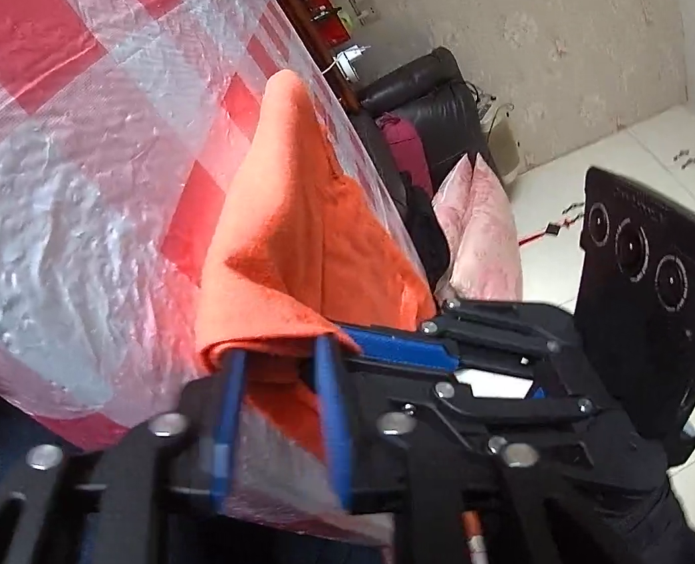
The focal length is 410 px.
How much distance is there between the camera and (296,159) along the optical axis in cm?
18.7

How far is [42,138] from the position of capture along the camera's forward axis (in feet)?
0.271

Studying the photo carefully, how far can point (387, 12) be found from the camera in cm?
139.2

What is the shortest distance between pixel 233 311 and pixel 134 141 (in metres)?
0.069

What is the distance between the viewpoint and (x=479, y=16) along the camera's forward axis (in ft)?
4.654

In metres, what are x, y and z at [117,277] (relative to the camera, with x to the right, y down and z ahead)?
(-0.065, 0.000, 0.103)

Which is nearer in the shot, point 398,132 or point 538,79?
point 398,132

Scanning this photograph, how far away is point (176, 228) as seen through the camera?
5.36 inches

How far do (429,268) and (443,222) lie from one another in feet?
0.779

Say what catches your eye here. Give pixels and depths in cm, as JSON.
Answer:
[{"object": "pink cushion", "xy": [481, 222], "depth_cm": 128.4}, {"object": "dark sofa", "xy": [425, 108], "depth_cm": 140.1}, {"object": "orange pants", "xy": [285, 234], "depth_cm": 15.4}]

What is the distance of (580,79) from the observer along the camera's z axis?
1.628 m

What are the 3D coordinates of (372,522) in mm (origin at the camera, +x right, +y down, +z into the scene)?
(22, 157, 235)

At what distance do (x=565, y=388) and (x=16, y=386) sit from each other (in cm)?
17.1

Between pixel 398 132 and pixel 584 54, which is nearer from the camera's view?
pixel 398 132

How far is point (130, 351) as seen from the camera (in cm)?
10.1

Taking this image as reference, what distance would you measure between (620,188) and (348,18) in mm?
1508

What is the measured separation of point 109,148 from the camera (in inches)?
4.26

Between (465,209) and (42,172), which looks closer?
(42,172)
